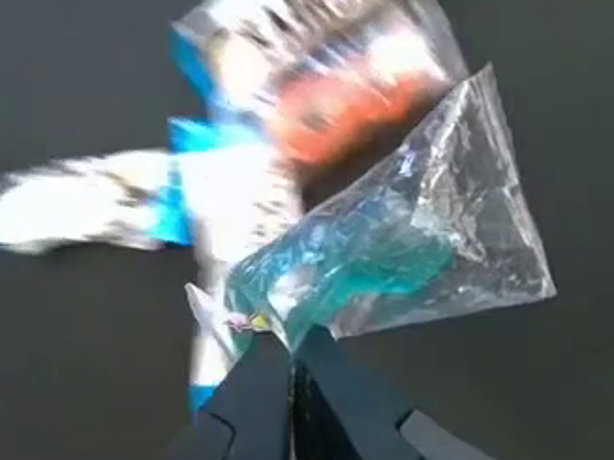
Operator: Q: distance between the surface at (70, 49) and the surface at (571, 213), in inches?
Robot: 7.0
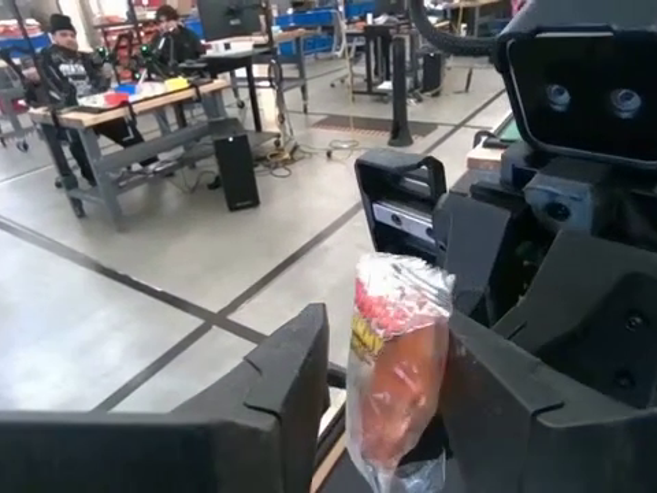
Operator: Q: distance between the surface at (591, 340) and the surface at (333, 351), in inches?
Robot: 77.3
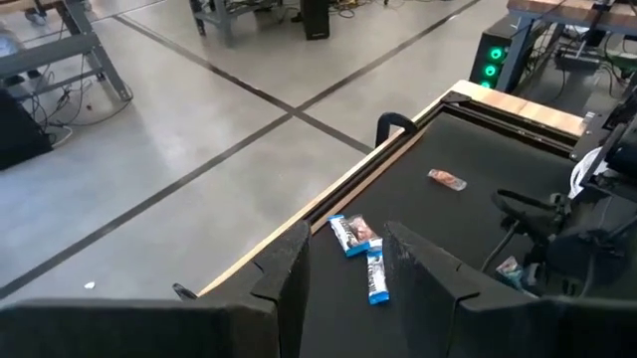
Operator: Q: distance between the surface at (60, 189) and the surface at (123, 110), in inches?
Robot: 34.9
